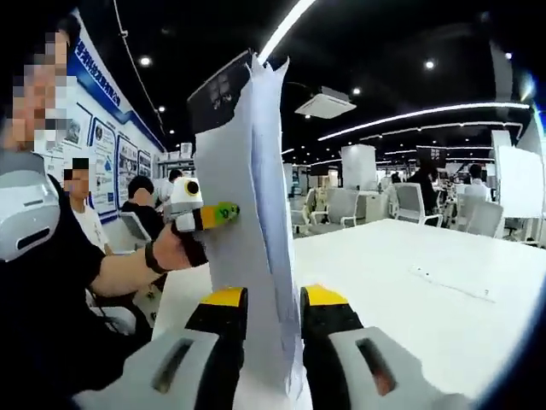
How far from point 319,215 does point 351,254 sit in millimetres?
1996

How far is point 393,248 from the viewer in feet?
1.728

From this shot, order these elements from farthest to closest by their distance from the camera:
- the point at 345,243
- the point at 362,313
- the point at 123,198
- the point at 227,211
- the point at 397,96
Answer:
the point at 397,96
the point at 123,198
the point at 345,243
the point at 362,313
the point at 227,211

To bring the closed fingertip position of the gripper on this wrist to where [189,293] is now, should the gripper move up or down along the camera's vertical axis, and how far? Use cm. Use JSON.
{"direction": "down", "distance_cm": 13.9}

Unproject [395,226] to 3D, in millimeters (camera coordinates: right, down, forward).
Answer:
(646, 102, 790)

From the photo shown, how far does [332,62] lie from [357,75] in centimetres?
55.5

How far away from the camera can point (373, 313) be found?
0.795ft

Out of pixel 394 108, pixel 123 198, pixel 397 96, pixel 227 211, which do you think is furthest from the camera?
pixel 394 108

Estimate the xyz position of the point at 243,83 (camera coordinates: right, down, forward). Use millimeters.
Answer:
(-131, -548, 648)

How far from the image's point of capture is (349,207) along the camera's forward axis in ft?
7.603

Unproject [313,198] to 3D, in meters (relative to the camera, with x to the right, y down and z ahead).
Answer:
(0.609, -0.135, 2.679)

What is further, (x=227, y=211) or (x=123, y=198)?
(x=123, y=198)

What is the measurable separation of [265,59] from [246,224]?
234.4cm

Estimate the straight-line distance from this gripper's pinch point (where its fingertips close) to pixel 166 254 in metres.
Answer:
0.225

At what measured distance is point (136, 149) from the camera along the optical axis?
8.285ft

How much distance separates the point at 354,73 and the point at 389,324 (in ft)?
10.834

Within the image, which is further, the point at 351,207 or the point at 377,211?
the point at 377,211

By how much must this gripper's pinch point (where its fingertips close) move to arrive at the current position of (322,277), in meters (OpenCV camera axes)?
(0.110, 0.118, 0.284)

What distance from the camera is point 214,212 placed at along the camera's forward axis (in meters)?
0.203

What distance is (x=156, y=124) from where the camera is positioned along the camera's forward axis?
139.45 inches

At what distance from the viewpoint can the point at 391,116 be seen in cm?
324.4

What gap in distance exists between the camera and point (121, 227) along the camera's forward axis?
179.4 centimetres

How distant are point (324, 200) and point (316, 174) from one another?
2.710 m

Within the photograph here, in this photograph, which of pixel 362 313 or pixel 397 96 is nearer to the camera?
pixel 362 313

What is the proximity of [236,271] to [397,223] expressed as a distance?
39.07 inches

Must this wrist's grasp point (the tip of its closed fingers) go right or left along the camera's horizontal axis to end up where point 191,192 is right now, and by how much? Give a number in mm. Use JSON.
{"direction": "left", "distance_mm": 147}

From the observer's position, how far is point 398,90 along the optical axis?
88.09 inches
